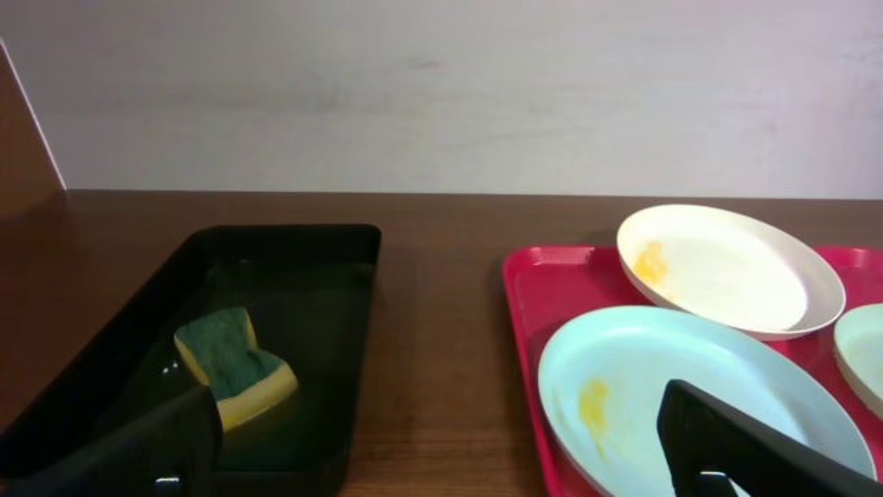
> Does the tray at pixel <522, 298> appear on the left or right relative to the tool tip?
right
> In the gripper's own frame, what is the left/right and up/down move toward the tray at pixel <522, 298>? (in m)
0.075 m right, 0.150 m down
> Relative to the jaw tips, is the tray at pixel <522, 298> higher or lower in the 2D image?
higher
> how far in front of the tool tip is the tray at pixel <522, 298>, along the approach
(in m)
0.280 m
